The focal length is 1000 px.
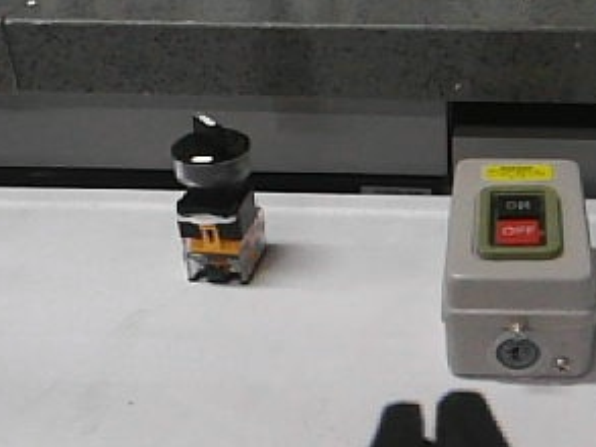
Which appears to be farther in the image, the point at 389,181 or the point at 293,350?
the point at 389,181

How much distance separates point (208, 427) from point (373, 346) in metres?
0.077

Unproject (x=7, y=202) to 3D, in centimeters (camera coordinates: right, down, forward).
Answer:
(-15.3, -1.2, 55.8)

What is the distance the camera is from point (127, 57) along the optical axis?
0.515 m

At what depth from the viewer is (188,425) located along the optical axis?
389 mm

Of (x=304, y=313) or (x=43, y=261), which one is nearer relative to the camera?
(x=304, y=313)

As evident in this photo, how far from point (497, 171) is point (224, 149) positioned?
4.74 inches

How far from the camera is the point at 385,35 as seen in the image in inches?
18.95

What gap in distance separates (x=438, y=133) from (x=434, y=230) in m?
0.056

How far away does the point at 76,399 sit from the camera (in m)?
0.409

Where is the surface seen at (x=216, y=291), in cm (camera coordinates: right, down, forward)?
(-3.7, 3.1, 46.7)

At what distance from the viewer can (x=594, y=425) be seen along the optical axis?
0.363m

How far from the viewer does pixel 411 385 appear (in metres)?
0.396

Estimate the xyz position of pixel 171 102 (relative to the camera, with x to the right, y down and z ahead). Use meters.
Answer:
(-0.065, -0.063, 0.534)

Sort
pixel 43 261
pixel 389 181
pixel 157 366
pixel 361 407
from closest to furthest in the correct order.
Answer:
pixel 361 407, pixel 157 366, pixel 43 261, pixel 389 181

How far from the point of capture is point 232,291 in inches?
18.35

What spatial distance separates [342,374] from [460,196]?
91mm

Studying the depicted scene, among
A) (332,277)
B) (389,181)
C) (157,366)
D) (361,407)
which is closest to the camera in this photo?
(361,407)

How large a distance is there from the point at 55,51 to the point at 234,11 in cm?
9.1

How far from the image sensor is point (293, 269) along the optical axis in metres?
0.477

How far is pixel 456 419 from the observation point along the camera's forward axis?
0.344 ft

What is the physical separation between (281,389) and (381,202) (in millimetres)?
155

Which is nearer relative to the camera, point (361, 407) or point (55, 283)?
point (361, 407)
